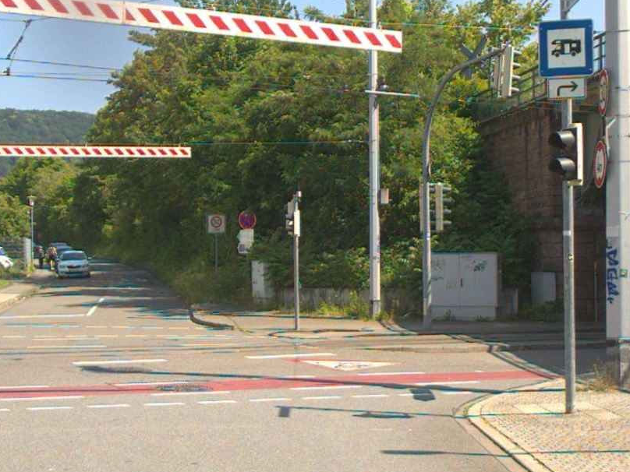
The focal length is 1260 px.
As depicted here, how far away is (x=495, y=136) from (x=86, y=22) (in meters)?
26.8

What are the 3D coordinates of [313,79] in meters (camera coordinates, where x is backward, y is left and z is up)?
(-37.11, 0.05, 4.39)

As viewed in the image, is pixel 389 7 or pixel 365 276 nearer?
pixel 365 276

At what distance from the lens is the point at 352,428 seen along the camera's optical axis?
41.6 ft

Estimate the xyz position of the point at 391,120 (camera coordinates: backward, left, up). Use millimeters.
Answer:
(-37278, -2261, 3265)

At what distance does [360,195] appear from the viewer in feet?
123

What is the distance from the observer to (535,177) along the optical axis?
1411 inches

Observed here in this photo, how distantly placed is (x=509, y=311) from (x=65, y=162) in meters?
12.4

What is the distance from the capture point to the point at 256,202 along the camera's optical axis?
4119cm

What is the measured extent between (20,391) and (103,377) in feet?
6.53

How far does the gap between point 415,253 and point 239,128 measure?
316 inches

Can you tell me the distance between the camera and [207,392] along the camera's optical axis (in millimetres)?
15995

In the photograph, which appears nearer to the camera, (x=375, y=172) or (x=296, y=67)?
(x=375, y=172)

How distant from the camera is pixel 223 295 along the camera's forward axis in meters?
41.0

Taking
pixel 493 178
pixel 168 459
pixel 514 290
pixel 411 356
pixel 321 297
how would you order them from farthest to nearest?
pixel 493 178 → pixel 321 297 → pixel 514 290 → pixel 411 356 → pixel 168 459

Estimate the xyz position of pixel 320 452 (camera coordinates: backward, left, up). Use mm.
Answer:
(-11210, -51, -1841)

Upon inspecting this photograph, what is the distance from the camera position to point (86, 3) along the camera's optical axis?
14.2 m

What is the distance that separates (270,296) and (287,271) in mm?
1254

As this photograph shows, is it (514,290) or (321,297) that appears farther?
(321,297)

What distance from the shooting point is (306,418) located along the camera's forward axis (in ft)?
44.3

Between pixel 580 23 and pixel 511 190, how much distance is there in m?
24.1

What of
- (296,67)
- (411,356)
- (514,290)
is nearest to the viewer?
(411,356)

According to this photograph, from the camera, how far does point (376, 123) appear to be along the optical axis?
113ft
